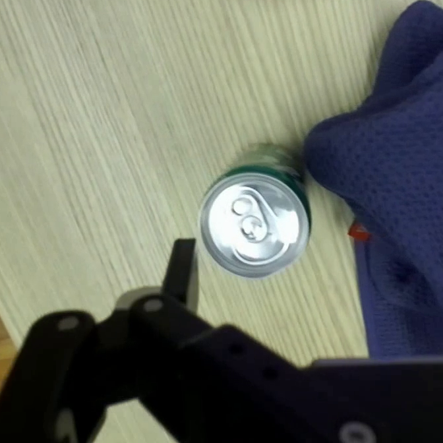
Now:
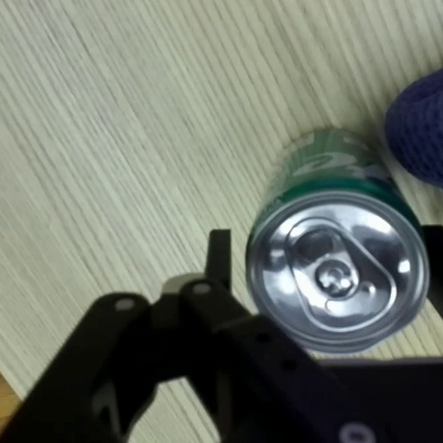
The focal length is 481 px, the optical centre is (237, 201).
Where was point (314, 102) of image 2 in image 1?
[261, 124]
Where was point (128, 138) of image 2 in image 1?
[123, 129]
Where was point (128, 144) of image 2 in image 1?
[123, 134]
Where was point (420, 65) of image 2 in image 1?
[335, 108]
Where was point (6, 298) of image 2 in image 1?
[8, 240]
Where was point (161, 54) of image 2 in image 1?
[157, 73]
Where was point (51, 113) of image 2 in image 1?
[69, 103]
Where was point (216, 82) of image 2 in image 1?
[194, 99]
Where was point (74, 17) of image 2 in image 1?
[99, 38]
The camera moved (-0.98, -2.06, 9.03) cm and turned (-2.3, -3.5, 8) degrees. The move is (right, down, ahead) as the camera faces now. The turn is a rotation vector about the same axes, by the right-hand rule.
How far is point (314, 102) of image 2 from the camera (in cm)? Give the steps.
In image 1: (261, 124)
Lens distortion: small
Corrected for the turn = (261, 124) rotated by (2.3, 3.5, -8) degrees = (278, 99)
Parallax in x = 278 − 314 = -36 px
Pixels from centre = 278 − 237 = 41 px
Depth = (focal length × move right − pixels from centre × move ahead) / parallax = (481 × (-0.98) − 41 × 9.03) / (-36) = (-471.38 − 370.23) / (-36) = -841.61 / (-36) = 23.4 cm
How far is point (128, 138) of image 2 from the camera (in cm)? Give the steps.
In image 1: (123, 129)
Lens distortion: small
Corrected for the turn = (123, 129) rotated by (2.3, 3.5, -8) degrees = (143, 125)
Parallax in x = 143 − 128 = 15 px
Pixels from centre = 143 − 237 = -94 px
Depth = (focal length × move right − pixels from centre × move ahead) / parallax = (481 × (-0.98) − (-94) × 9.03) / 15 = (-471.38 − (-848.82)) / 15 = 377.44 / 15 = 25.2 cm
